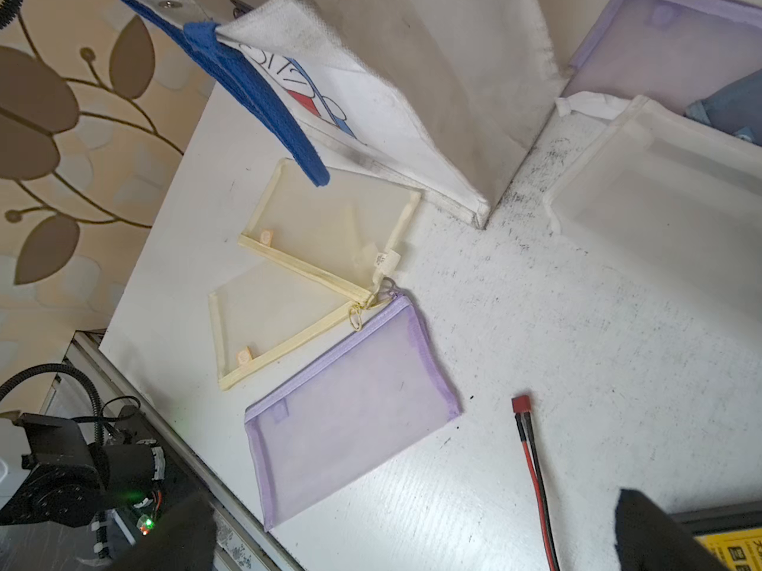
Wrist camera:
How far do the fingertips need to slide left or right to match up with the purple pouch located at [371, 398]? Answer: I'd say 35 millimetres to the left.
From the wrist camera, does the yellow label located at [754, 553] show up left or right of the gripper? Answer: The answer is right.
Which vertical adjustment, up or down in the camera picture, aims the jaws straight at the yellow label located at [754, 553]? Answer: The gripper should go down.
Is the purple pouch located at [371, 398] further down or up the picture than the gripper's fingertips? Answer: The purple pouch located at [371, 398] is further up in the picture.
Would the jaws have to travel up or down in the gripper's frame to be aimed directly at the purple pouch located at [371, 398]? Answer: It's down in the gripper's frame.
